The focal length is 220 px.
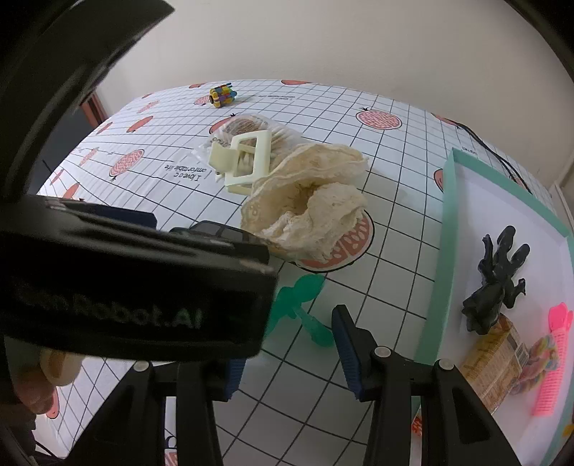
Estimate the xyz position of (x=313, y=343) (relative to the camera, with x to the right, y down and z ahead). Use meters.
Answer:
(0.013, 0.053, 0.121)

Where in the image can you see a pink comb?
(551, 385)

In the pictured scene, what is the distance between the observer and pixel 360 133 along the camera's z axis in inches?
8.91

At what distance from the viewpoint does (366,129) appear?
233mm

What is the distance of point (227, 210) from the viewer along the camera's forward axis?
176 millimetres

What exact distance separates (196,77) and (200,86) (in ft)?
0.33

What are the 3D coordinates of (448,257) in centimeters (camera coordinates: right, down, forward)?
(10.3, 0.4, 11.8)

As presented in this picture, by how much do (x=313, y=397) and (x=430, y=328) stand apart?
0.258ft

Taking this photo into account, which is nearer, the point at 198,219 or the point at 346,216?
the point at 346,216

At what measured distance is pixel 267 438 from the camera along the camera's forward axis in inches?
3.63

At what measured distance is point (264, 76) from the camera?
0.41 m

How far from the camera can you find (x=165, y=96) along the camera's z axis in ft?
1.39

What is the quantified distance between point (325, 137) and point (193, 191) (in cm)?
15.4

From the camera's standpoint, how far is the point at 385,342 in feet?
0.38

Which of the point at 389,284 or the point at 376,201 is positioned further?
the point at 376,201

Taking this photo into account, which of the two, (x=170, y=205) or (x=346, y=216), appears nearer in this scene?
(x=346, y=216)

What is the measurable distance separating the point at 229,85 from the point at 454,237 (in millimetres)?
387

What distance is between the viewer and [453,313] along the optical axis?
11.6 cm

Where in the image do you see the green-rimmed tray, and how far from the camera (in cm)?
(445, 251), 12.9 cm
